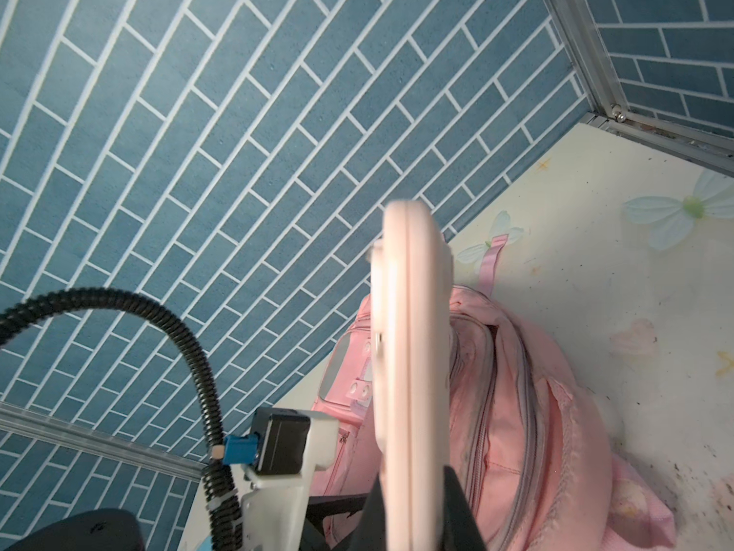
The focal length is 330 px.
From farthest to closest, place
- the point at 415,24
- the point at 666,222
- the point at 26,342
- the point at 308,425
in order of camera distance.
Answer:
the point at 26,342, the point at 415,24, the point at 666,222, the point at 308,425

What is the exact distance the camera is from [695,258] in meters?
0.264

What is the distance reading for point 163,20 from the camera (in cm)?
45.3

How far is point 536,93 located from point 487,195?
0.158m

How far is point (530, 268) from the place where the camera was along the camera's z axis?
0.410 meters

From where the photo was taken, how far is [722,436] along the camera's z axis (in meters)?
0.191

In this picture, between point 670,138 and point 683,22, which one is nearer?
point 683,22

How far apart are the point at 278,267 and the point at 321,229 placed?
11.0 centimetres

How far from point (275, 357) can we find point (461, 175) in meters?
0.532

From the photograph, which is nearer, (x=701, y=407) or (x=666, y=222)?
(x=701, y=407)

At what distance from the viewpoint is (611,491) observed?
0.194 metres

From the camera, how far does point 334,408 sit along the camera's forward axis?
1.467 feet

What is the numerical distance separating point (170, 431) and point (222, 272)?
1.575 feet

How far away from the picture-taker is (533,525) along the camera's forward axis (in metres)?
0.196

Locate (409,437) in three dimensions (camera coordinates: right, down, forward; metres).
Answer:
(0.009, 0.029, 0.062)

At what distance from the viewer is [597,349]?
28.7 cm

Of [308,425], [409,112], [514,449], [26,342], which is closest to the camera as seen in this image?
[308,425]

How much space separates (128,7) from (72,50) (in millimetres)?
90

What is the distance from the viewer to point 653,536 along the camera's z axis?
0.187m

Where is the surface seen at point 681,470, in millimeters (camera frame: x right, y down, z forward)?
(221, 127, 198)

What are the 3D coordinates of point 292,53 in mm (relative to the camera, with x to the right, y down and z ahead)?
(-95, -274, 469)

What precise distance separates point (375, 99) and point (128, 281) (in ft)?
1.713
